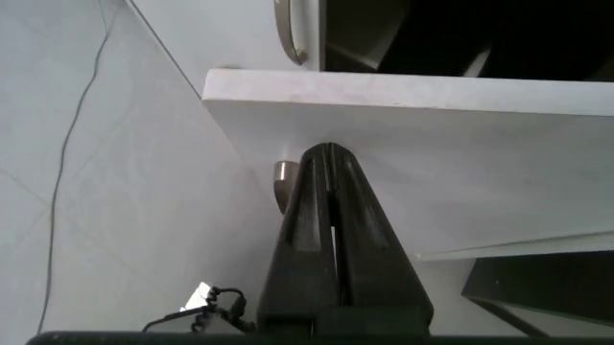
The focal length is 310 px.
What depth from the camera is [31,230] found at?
1.014 meters

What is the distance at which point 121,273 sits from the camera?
954 mm

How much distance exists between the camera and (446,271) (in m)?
0.850

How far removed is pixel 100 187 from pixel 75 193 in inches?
3.51

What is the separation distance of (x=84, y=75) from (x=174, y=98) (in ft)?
1.265

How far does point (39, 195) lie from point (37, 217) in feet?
0.234

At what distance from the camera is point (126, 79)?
3.729 ft

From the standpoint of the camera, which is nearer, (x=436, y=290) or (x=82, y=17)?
(x=436, y=290)

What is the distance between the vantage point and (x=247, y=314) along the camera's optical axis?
880 mm

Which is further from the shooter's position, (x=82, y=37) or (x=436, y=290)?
(x=82, y=37)

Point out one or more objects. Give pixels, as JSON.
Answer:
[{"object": "ajar door", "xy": [460, 144]}]

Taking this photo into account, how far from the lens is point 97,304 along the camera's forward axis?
93.9 centimetres

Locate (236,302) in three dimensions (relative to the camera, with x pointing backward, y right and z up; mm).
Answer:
(-863, -187, -361)

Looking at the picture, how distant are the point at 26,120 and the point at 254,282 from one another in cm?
102.6

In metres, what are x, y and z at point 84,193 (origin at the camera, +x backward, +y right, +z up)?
(-1.030, -0.725, -0.070)

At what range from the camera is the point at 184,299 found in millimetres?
918

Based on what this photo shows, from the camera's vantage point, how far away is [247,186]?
3.157 feet
